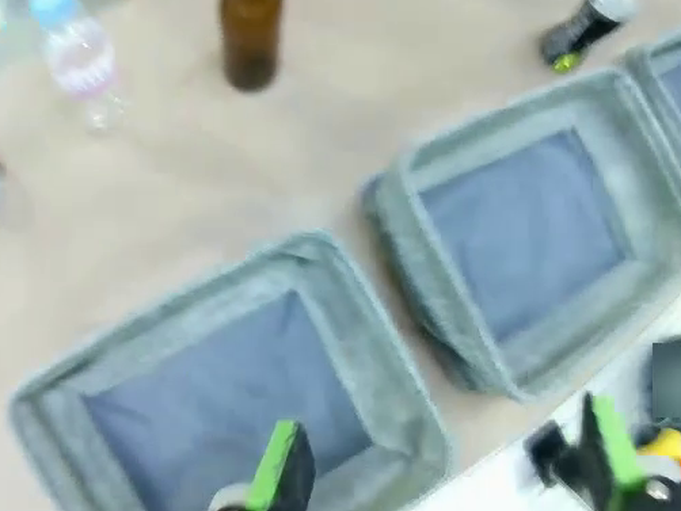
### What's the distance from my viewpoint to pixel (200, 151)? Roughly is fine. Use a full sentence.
The depth of pixel (200, 151) is 428mm.

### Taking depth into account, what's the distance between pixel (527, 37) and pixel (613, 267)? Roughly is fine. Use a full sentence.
A string stretched from pixel (527, 37) to pixel (613, 267) would measure 280mm.

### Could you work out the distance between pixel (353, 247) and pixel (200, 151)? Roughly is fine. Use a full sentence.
The estimated distance from pixel (200, 151) to pixel (353, 247) is 164mm.

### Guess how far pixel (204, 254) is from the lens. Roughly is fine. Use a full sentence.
Pixel (204, 254) has a depth from the camera of 414mm.

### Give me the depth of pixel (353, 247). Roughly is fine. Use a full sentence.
The distance between the lens and pixel (353, 247) is 435mm.

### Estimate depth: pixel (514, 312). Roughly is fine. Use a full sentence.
Seen from the camera, pixel (514, 312) lies at a depth of 439mm.

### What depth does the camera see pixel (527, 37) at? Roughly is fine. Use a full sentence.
Pixel (527, 37) lies at roughly 506mm from the camera.

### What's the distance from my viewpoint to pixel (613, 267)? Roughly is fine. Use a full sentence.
Along the camera's viewing axis, pixel (613, 267) is 468mm out.

